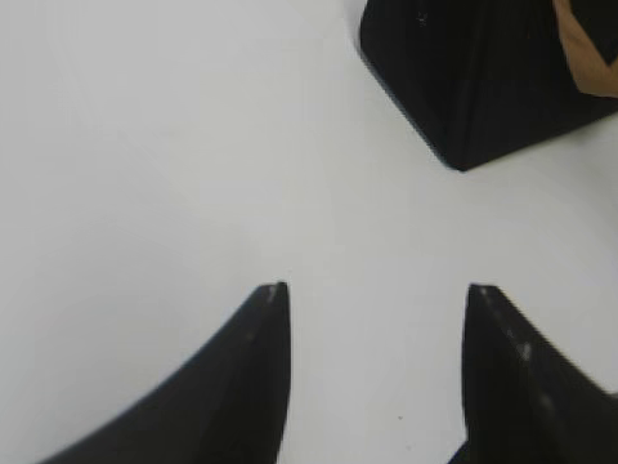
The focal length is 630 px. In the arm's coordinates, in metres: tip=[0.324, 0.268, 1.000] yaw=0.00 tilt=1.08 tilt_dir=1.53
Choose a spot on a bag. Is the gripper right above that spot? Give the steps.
Bag: at (505, 14)
Where the gripper would land: below the picture
Error right in the picture ≈ 0.086 m
Error up in the picture ≈ 0.257 m
Picture right, in the arm's axes = (cos(yaw), sin(yaw)) = (cos(0.00), sin(0.00)) = (1.000, 0.000)
Picture up, in the arm's axes = (-sin(yaw), cos(yaw)) = (0.000, 1.000)
Move = error right * picture right + error up * picture up = 0.086 * (1.000, 0.000) + 0.257 * (0.000, 1.000) = (0.086, 0.257) m
Goal = tip + move = (0.324, 0.268) + (0.086, 0.257) = (0.410, 0.525) m
Length of the move = sqrt(0.086^2 + 0.257^2) = 0.271 m
Lined up (within 0.02 m)? 0.271 >= 0.02, so no
